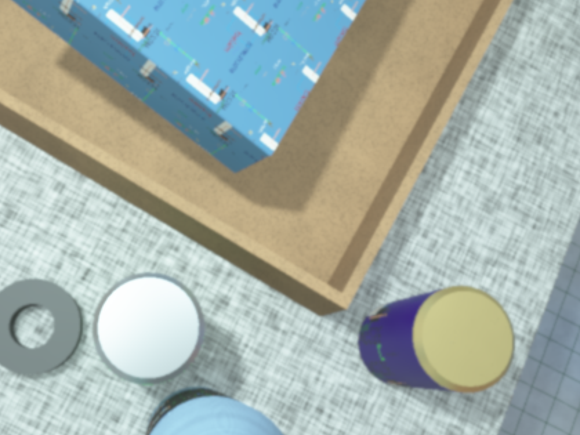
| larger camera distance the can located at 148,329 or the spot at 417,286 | The spot at 417,286 |
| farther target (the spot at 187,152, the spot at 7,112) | The spot at 187,152 |
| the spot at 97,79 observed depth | 521 millimetres |
